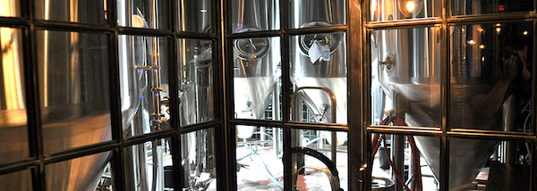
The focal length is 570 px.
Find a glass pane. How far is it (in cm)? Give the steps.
Location: (73, 88)
Edges: (71, 32), (75, 146)
Size in the image = sqrt((75 - 71)^2 + (146 - 32)^2) = 114 px
Real size: about 38.0 cm
Distance = focal length * real size / size in the image = 570 * 38.0 / 114 = 190.0 cm
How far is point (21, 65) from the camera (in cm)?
176.6
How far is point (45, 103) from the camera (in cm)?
182.3
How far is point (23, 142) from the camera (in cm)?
178.7
